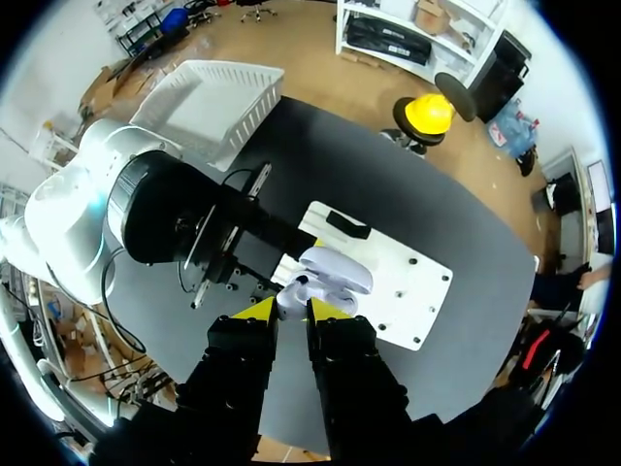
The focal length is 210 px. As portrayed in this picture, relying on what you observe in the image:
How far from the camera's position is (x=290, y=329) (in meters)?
0.307

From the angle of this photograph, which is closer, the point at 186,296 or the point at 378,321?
the point at 378,321

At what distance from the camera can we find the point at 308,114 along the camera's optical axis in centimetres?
38.3

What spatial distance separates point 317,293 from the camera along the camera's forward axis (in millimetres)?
122

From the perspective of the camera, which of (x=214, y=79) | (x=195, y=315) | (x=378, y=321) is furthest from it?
(x=214, y=79)

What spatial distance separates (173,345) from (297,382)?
25.7cm

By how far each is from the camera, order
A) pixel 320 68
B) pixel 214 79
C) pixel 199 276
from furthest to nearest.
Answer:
1. pixel 320 68
2. pixel 214 79
3. pixel 199 276

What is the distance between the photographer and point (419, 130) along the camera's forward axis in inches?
31.12

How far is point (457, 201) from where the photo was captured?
1.078 feet

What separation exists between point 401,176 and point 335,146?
138 mm

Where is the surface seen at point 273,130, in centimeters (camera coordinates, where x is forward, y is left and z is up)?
(37.9, 5.2, 19.2)

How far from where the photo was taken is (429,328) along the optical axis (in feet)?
0.924

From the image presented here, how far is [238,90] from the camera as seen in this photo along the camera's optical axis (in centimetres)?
40.8

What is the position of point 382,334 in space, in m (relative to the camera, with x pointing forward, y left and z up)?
(0.289, -0.140, -0.181)

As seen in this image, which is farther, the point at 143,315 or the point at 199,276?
the point at 143,315

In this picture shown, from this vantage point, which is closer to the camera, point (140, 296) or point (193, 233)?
point (193, 233)

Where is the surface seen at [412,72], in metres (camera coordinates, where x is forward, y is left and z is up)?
(1.177, -0.969, 1.314)

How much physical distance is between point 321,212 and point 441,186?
255 millimetres

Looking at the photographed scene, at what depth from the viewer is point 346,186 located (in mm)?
347

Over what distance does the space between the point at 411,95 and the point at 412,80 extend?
0.255 metres

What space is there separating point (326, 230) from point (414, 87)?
70.37 inches

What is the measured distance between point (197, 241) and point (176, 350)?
0.346m

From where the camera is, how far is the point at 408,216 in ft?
1.086
